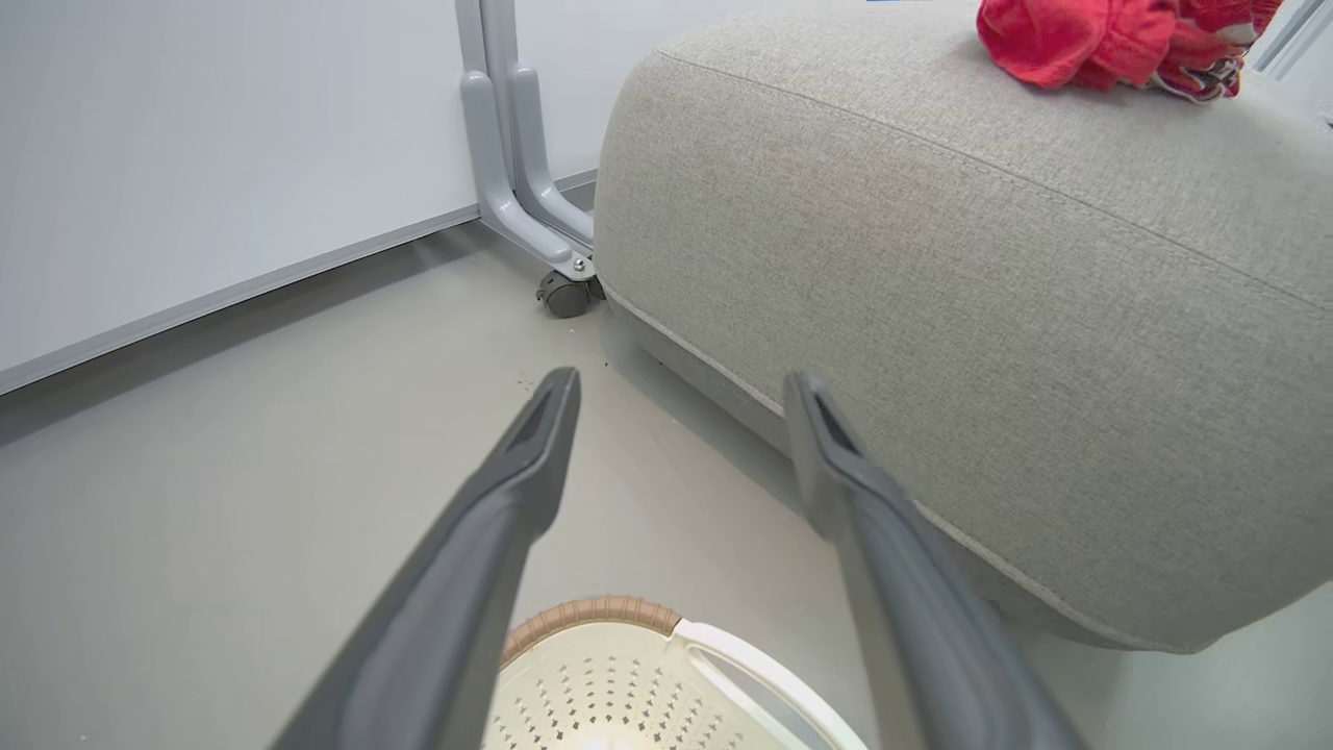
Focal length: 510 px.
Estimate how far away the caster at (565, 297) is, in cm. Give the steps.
Actual size ~ 6.4 cm
Edges: (538, 287), (589, 307)
Apparent size = sqrt((589 - 538)**2 + (307 - 287)**2) = 55 px
Distance from the camera = focal length * actual size / apparent size = 510 * 6.4 / 55 = 59.3 cm
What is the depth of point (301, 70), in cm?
44.9
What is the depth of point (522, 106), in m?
0.624
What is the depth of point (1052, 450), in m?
0.272
